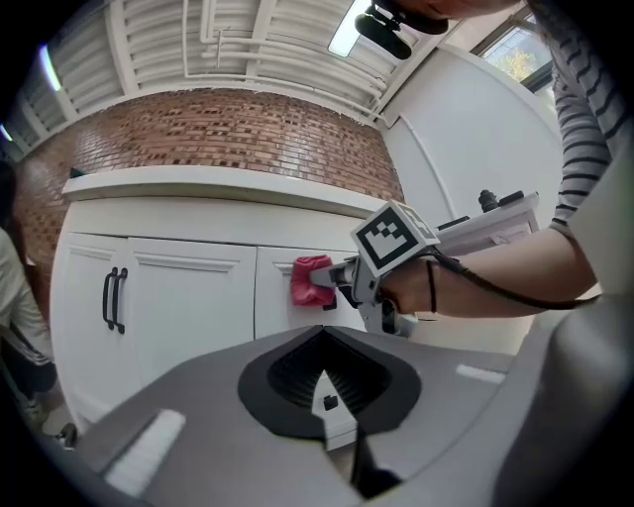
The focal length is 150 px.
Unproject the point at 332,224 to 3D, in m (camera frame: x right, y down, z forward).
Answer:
(0.033, -0.065, 0.339)

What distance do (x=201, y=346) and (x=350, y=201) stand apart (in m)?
0.415

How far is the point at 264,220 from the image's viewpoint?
287 mm

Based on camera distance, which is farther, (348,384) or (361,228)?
(361,228)

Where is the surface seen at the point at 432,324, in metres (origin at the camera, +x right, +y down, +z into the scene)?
(0.480, 0.303, 0.502)

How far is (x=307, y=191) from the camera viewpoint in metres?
0.295

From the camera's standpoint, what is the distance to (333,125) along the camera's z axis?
120.9cm

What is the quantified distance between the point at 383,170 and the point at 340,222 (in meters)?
1.296

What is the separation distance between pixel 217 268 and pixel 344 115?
2008 mm

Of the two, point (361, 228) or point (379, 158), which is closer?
point (361, 228)

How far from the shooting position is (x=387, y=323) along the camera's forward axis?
173 mm

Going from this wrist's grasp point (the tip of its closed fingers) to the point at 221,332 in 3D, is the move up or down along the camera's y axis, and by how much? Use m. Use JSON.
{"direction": "down", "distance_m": 0.085}

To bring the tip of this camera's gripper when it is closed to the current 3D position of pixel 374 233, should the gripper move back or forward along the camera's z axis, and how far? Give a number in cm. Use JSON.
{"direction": "forward", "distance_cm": 5.0}

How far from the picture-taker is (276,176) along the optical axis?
10.95 inches

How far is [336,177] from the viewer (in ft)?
3.343

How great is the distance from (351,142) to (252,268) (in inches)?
59.36

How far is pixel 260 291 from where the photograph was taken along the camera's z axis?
0.253 metres

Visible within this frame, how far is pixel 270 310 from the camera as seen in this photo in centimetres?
25.2

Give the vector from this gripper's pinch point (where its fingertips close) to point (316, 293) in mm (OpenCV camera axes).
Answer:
(-11, 16, 137)

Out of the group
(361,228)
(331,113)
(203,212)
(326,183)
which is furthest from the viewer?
(331,113)

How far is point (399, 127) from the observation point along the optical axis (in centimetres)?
126.2

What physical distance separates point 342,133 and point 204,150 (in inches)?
47.12

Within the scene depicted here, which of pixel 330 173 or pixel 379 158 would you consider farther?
pixel 379 158

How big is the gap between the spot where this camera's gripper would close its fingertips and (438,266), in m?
0.139

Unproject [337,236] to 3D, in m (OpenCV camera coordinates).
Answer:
(0.044, -0.037, 0.336)

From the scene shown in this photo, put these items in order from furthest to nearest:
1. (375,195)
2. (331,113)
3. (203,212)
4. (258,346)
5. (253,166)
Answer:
1. (331,113)
2. (375,195)
3. (253,166)
4. (203,212)
5. (258,346)
